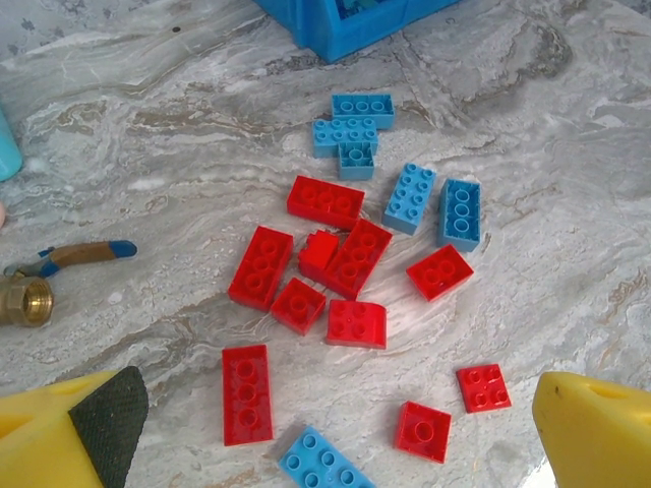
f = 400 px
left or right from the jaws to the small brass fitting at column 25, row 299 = Left
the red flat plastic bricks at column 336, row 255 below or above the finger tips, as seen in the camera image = Above
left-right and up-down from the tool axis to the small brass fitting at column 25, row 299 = 23.0 centimeters left, 9.1 centimeters down
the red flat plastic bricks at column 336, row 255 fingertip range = 23.5 centimeters
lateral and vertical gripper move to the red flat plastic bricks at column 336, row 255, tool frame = 0.1 centimeters right, 7.7 centimeters down
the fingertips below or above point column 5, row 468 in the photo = Above
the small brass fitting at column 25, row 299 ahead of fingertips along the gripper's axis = 17.5 centimeters
